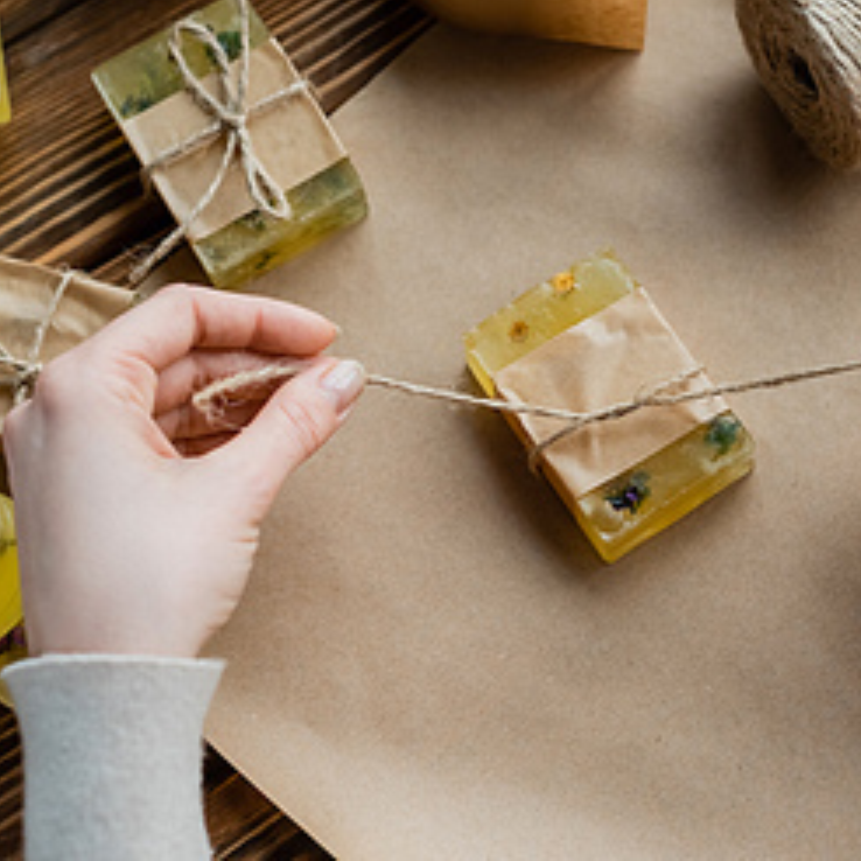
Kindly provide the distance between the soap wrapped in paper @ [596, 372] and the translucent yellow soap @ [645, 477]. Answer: approximately 3.5 cm
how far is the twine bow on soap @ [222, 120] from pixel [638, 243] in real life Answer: approximately 13.4 cm
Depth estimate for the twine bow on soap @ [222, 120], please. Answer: approximately 70.1 cm
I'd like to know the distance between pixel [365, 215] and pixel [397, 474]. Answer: approximately 8.2 cm
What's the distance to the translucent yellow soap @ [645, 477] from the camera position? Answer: approximately 68.8 cm
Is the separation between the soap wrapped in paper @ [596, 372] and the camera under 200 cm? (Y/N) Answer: Y
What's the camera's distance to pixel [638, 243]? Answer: approximately 72.4 cm
